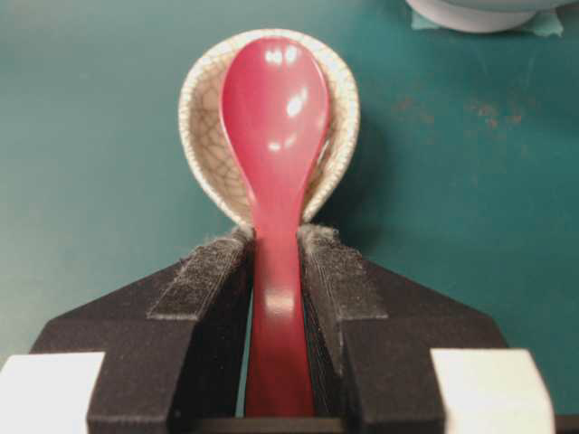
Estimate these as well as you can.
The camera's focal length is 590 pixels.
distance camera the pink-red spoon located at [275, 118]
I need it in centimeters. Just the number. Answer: 20.1
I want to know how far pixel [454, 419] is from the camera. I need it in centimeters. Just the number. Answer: 7.1
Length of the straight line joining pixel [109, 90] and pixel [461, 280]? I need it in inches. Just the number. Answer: 6.4
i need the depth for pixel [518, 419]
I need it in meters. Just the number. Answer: 0.071
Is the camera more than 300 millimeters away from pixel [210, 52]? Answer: no
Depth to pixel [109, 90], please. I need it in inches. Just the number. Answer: 9.7
